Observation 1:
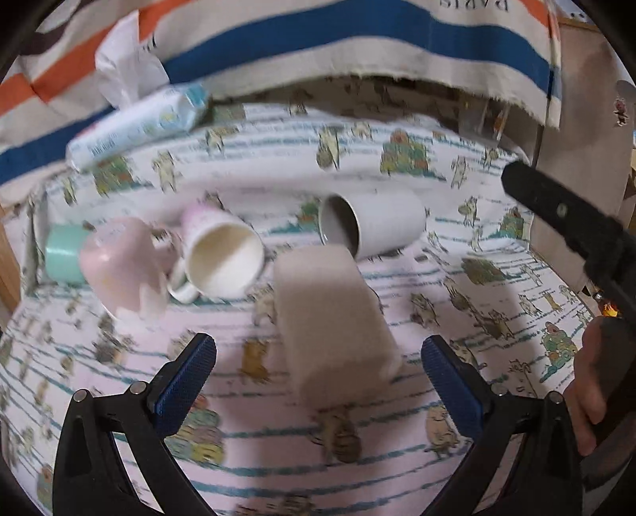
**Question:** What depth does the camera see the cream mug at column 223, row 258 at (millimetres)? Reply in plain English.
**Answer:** Roughly 272 mm from the viewpoint.

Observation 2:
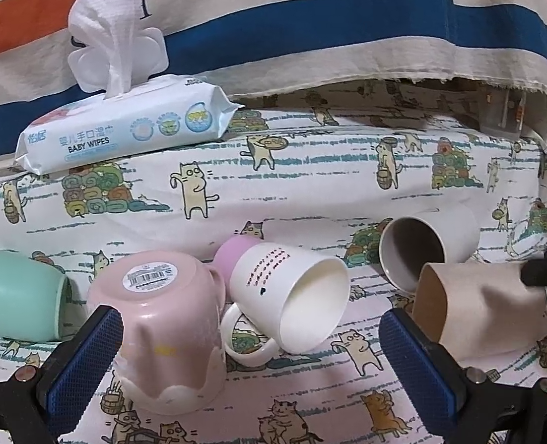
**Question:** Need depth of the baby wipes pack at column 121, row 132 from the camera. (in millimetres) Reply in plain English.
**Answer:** It's about 229 mm away.

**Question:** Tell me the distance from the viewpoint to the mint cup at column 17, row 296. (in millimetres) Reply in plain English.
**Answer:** I'd say 202 mm.

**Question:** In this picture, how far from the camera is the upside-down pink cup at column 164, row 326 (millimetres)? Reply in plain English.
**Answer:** About 146 mm.

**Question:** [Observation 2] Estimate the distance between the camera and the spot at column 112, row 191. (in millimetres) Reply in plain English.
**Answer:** 255 mm from the camera.

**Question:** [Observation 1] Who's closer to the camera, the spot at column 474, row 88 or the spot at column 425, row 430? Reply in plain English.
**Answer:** The closer one is the spot at column 425, row 430.

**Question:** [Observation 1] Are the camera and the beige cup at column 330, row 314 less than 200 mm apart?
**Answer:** Yes

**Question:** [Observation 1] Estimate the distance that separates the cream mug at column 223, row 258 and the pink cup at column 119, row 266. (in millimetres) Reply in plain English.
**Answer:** The distance is about 129 mm.

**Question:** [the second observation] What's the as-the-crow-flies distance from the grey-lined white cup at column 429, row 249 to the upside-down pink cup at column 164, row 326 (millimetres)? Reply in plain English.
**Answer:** Straight line: 307 mm.

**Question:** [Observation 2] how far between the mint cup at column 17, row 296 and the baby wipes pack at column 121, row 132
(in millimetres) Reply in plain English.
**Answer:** I get 184 mm.

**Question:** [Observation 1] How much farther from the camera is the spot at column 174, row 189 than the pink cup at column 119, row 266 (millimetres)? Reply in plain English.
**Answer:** Around 93 mm, I think.

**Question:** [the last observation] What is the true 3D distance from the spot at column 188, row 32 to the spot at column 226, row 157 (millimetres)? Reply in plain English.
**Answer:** Around 163 mm, point to point.

